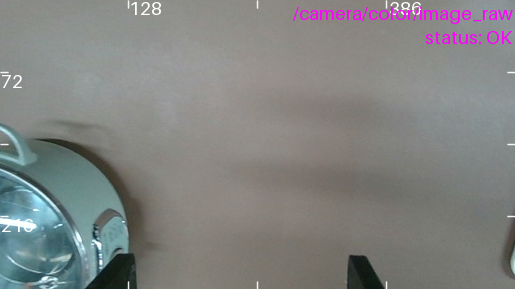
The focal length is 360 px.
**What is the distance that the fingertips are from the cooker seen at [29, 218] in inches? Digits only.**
16.2

